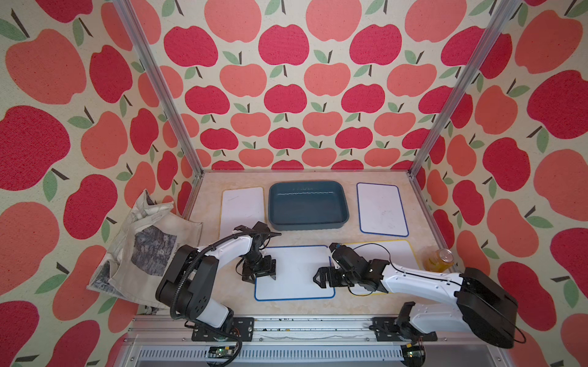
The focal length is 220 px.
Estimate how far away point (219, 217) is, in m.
1.042
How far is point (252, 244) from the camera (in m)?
0.658
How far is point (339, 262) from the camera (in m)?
0.677
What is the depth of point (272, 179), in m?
1.203
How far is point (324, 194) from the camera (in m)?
1.130
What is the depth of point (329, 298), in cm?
81.6
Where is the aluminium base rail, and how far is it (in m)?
(142, 345), 0.729 m
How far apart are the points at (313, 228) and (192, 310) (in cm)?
62.3
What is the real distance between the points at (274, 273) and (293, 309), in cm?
15.2
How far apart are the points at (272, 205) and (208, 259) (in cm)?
61.3
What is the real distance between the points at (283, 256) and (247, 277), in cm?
17.3
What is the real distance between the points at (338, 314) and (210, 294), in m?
0.503
